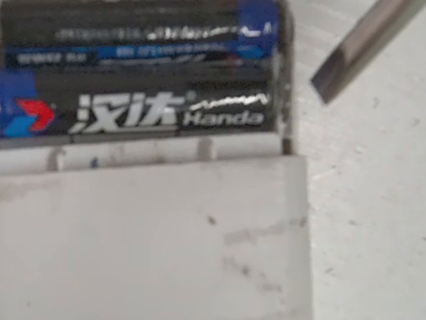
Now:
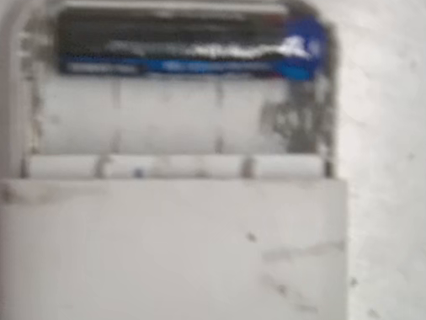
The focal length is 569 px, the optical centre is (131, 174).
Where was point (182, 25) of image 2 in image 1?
moved
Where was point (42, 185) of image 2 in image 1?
moved
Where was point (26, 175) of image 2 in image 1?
moved
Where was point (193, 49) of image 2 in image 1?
moved
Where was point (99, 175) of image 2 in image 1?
moved
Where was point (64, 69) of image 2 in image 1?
moved
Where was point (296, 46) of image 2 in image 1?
moved
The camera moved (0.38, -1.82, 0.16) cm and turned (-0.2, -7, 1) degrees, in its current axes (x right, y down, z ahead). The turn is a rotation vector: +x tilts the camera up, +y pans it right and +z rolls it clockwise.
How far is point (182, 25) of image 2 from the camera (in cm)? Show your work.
In image 1: it moved, so can't triangulate
Depth by eye ≈ 9.0 cm
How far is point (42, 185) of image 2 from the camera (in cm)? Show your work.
In image 1: it moved, so can't triangulate
Depth by eye ≈ 8.4 cm
